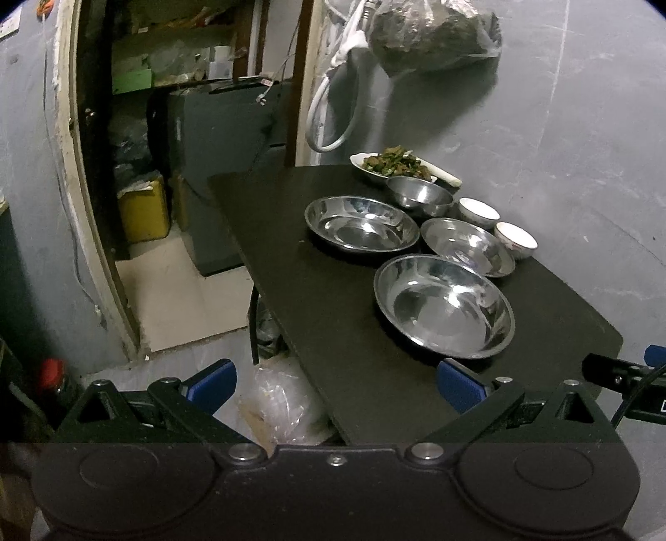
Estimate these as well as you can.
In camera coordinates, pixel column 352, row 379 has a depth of 26 centimeters.
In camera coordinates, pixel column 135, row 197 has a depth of 132 centimeters.
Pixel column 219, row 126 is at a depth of 99 centimeters.
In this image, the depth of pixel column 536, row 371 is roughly 28 centimeters.
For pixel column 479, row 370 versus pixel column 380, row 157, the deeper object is pixel column 380, row 157.
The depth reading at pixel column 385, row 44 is 46 centimeters.
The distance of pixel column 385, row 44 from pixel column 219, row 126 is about 76 centimeters.
